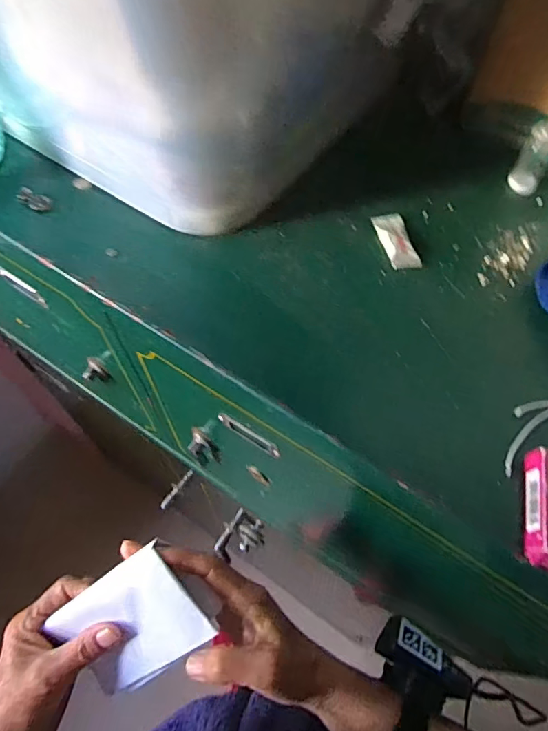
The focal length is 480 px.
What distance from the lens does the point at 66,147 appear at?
386 millimetres

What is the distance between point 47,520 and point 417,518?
4.617 feet

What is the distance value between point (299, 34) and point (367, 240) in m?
0.147

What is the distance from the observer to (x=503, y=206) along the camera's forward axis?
1.313 ft

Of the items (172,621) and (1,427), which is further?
(1,427)

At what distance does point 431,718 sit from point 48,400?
1.245 meters

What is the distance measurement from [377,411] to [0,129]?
392 mm

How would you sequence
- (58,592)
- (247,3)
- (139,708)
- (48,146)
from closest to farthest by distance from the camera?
(247,3) < (58,592) < (48,146) < (139,708)

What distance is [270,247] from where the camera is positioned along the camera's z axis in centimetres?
37.3

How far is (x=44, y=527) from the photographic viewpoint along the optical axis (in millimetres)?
1432

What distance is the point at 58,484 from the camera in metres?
1.434

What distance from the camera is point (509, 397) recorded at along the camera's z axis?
309 mm

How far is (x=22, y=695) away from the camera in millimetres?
321

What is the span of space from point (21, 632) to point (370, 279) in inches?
14.23

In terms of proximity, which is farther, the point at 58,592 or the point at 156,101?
the point at 58,592

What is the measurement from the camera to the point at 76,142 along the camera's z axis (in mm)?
374

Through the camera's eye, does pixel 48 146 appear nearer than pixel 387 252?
No

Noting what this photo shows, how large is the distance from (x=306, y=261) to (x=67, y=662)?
0.332m

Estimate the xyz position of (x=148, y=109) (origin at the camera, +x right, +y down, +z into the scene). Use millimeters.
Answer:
(-76, -156, 293)

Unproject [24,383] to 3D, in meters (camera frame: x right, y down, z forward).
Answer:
(-0.663, 0.047, 1.282)

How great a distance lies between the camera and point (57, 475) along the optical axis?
1.429 meters

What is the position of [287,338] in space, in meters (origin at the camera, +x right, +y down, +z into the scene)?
(0.009, -0.019, 0.340)

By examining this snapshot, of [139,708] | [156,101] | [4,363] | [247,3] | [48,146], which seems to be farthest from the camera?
[4,363]
